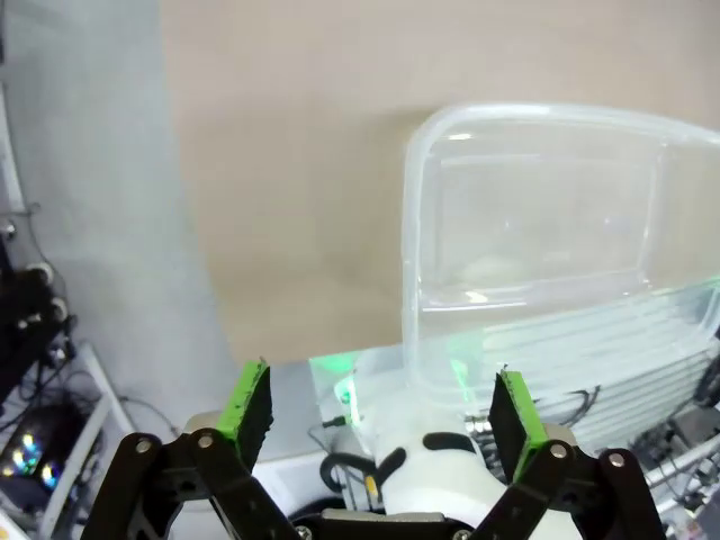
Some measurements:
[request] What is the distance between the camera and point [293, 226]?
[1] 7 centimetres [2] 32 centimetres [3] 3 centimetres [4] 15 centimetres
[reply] 2
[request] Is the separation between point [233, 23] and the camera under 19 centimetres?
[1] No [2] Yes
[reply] 1
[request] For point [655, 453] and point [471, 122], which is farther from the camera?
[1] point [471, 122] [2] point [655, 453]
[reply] 2
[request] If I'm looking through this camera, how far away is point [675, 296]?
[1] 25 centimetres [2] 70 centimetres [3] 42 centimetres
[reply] 3
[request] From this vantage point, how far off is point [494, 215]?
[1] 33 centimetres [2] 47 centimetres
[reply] 1
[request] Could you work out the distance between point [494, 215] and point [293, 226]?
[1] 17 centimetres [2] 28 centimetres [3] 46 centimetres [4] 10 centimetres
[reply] 1
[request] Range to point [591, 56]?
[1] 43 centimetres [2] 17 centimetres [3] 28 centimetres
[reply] 3
